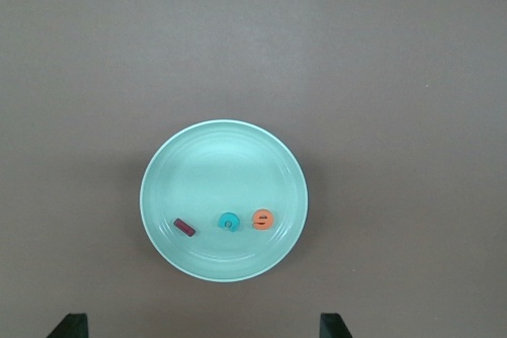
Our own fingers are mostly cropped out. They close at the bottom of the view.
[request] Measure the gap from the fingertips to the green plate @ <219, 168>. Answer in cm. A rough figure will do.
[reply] approx. 32 cm
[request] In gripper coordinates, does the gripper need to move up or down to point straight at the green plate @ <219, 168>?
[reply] up
